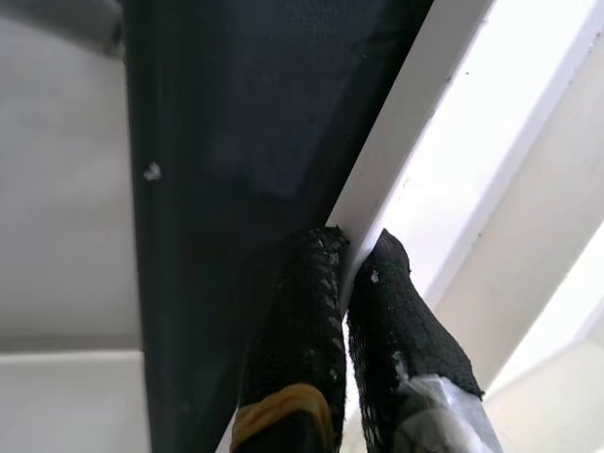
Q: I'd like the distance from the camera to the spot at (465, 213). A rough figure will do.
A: 6 inches
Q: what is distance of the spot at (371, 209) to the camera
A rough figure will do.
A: 3 inches
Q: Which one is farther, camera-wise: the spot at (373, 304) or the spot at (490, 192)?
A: the spot at (490, 192)
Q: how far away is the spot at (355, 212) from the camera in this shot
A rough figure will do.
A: 3 inches
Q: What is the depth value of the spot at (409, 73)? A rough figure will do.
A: 3 inches
